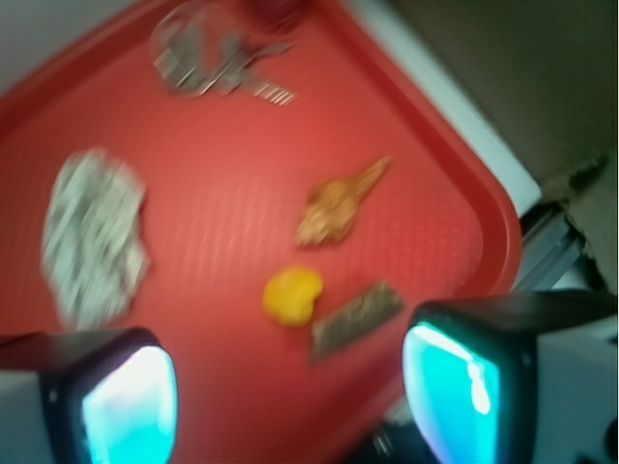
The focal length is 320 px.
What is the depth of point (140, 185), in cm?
19.9
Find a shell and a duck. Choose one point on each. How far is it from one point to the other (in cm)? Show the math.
Shell: pixel (338, 204), depth ≈ 18.0 cm
Duck: pixel (292, 295), depth ≈ 17.3 cm
Gap across the image ≈ 5.6 cm
Depth gap = 18.0 - 17.3 = 0.7 cm
Distance = √(gap across the image² + depth gap²) = √(5.6² + 0.7²) = 5.6 cm
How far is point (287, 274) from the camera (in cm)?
17.8
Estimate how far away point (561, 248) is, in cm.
21.2
